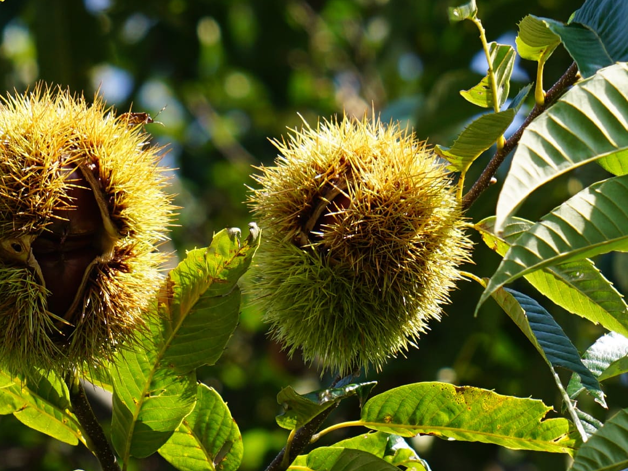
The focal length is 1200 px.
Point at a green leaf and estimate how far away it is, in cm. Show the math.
Pixel: (178, 344)
Edges: (121, 457), (251, 224)
Apparent size = √((251 − 121)² + (457 − 224)²) = 267 px
True size ≈ 8.5 cm
Distance from the camera = focal length × true size / apparent size = 1200 × 8.5 / 267 = 38.2 cm
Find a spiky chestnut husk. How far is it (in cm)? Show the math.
Pixel: (50, 233)
Edges: (31, 371), (65, 92)
Apparent size = √((65 − 31)² + (371 − 92)²) = 281 px
True size ≈ 8.7 cm
Distance from the camera = focal length × true size / apparent size = 1200 × 8.7 / 281 = 37.2 cm
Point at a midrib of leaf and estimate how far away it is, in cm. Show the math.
Pixel: (450, 431)
Edges: (342, 425), (573, 450)
Apparent size = √((573 − 342)² + (450 − 425)²) = 232 px
True size ≈ 7.6 cm
Distance from the camera = focal length × true size / apparent size = 1200 × 7.6 / 232 = 39.3 cm
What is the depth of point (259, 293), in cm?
41.5
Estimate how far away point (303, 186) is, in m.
0.400
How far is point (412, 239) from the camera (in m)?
0.386
